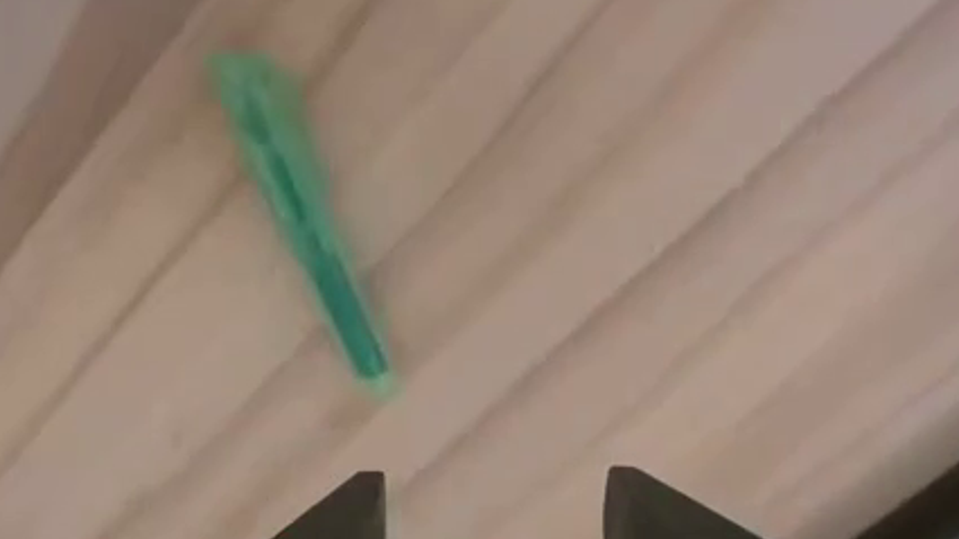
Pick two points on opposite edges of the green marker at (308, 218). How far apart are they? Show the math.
True size ≈ 9.2 cm
Opposite edges: (244, 55), (376, 391)
Apparent size = √((376 − 244)² + (391 − 55)²) = 361 px
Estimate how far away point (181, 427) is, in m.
0.20
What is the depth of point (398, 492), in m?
0.22
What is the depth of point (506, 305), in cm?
19.9
